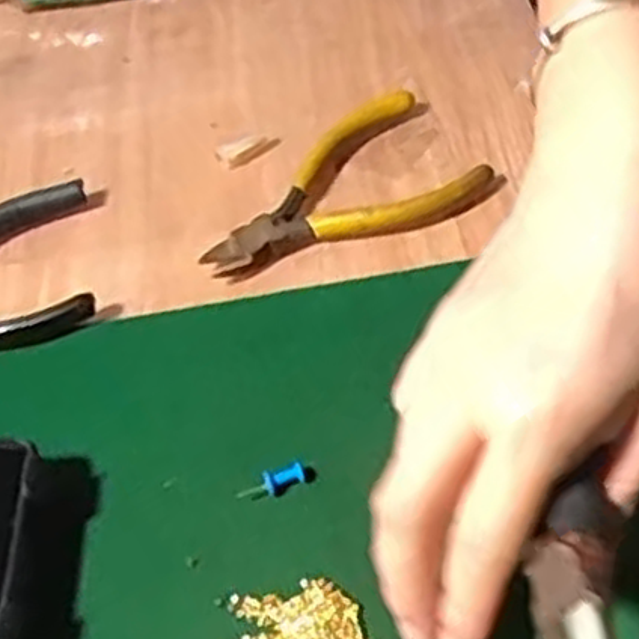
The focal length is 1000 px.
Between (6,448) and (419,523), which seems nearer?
(419,523)

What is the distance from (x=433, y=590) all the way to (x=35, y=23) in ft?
1.391

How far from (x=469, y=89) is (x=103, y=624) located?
0.926 ft

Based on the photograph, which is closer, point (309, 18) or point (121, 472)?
point (121, 472)

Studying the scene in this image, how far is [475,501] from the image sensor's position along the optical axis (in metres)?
0.252

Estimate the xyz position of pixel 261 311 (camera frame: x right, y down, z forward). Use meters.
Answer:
(-0.021, -0.003, 0.391)

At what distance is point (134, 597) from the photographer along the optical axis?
323 mm

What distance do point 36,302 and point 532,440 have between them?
243mm

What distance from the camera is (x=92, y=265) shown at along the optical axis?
1.404 ft

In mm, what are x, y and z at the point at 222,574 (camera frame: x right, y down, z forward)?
(-29, 79, 322)

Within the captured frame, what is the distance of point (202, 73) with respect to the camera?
505 mm

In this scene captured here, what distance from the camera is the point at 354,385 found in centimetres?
36.1

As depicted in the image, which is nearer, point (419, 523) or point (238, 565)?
point (419, 523)

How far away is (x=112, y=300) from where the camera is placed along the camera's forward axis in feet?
1.348

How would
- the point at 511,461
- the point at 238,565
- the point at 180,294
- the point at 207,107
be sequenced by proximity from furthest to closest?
the point at 207,107 → the point at 180,294 → the point at 238,565 → the point at 511,461

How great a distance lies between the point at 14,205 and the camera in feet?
1.450

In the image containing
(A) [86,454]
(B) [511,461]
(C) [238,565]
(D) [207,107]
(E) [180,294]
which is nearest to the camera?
(B) [511,461]

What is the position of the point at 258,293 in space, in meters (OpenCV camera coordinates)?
(-0.023, -0.011, 0.403)

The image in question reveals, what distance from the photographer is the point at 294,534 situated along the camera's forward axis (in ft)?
1.073

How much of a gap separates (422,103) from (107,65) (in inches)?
6.88

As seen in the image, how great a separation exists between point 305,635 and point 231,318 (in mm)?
134

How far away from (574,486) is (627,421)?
2.1 centimetres

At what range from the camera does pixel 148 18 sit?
1.829ft
